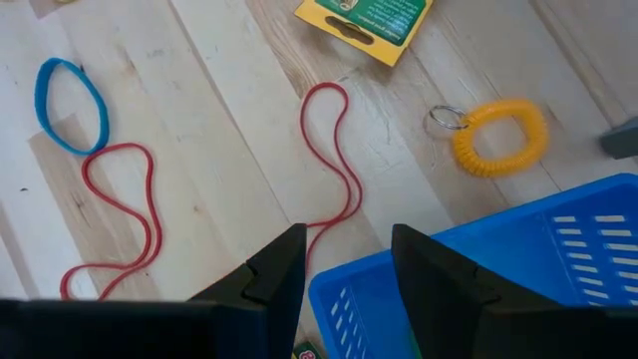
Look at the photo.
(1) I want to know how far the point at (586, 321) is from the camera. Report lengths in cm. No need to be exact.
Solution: 4 cm
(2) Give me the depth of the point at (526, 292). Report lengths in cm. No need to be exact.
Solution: 6 cm
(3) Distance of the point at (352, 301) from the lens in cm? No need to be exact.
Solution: 19 cm
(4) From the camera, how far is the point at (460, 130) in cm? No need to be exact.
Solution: 20 cm
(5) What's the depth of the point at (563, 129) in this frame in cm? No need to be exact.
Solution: 20 cm
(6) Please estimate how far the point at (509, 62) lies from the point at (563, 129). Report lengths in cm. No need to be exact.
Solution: 5 cm
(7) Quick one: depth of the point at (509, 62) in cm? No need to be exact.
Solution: 20 cm
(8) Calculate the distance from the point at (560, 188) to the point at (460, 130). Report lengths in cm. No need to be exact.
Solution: 7 cm
